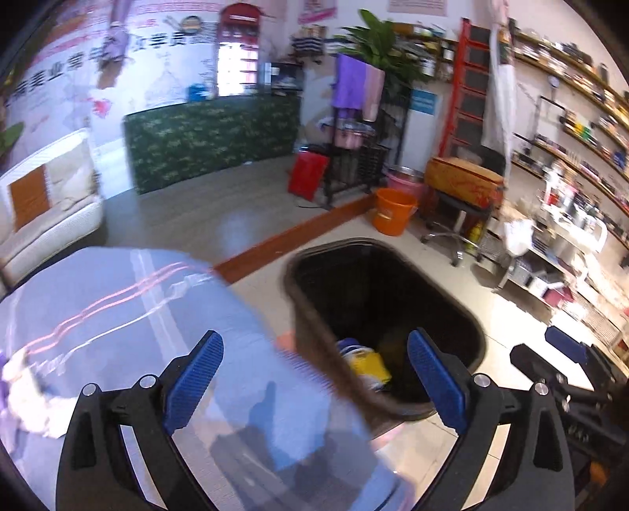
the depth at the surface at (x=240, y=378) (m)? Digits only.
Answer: 0.171
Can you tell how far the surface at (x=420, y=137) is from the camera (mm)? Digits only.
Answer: 1800
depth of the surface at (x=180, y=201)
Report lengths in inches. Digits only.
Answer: 61.6
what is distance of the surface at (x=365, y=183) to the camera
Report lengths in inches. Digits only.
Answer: 71.0
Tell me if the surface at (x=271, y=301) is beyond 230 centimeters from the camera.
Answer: no
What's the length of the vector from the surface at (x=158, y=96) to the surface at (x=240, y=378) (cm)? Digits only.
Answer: 267.4
